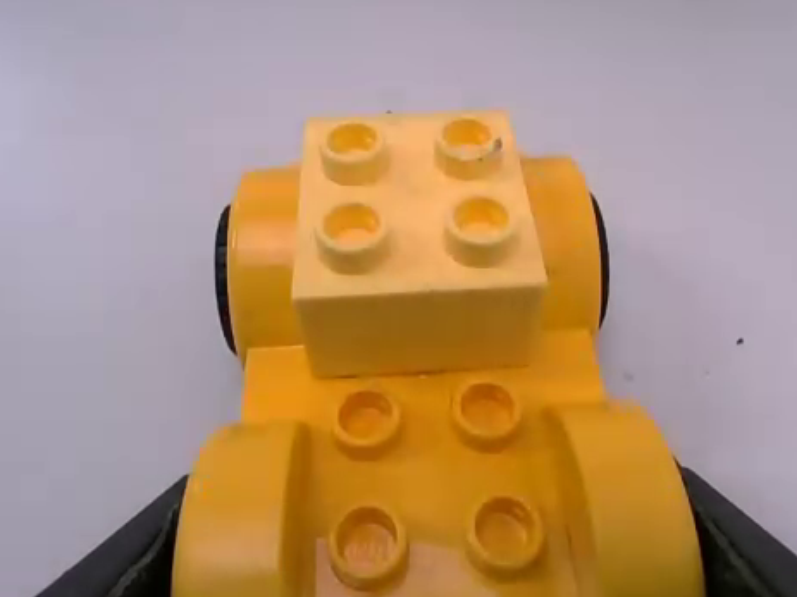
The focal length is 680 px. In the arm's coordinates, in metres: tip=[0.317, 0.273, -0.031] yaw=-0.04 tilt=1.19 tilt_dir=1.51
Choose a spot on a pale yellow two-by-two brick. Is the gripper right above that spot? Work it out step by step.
Pale yellow two-by-two brick: pixel (420, 274)
Where the gripper would land: (440, 509)
Gap right in the picture ≈ -0.004 m
Gap up in the picture ≈ 0.017 m
Picture right, in the arm's axes = (cos(yaw), sin(yaw)) = (cos(-0.04), sin(-0.04)) = (0.999, -0.040)
Picture up, in the arm's axes = (-sin(yaw), cos(yaw)) = (0.040, 0.999)
Move = gap right × picture right + gap up × picture up = -0.004 × (0.999, -0.040) + 0.017 × (0.040, 0.999) = (-0.003, 0.017) m
Target = tip + move = (0.317, 0.273) + (-0.003, 0.017) = (0.314, 0.290) m
Length of the move = √((-0.003)² + 0.017²) = 0.017 m
Lined up (within 0.02 m)? 0.017 < 0.02, so yes
